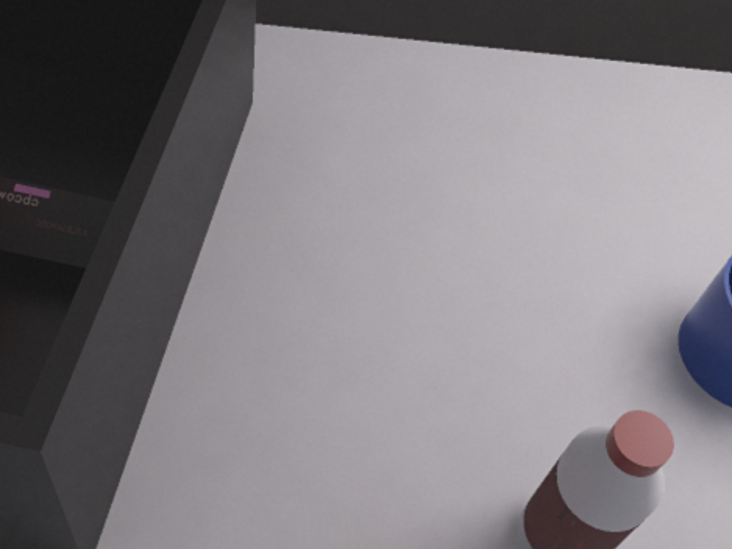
Prompt: Does the gap between the lens and pixel (49, 293) exceed 300 millimetres? (yes/no)
Response: yes

Prompt: Need the closer of pixel (89, 19) and the bottle @ (595, 495) to the camera.
Response: the bottle @ (595, 495)

Prompt: camera to pixel (119, 184) distance pls
[millimetres] Spell it out.
Response: six hundred ninety-three millimetres

Prompt: camera to pixel (127, 264) longer than camera to pixel (540, 414)? (yes/no)
Response: no

Prompt: Checking: how far is pixel (621, 504) from my camera right now? [millimetres] Spell it out.
Response: four hundred eighty-six millimetres

Prompt: Pixel (127, 264) from the bottle @ (595, 495), distance? [millimetres] Spell it out.
Response: two hundred sixty-four millimetres

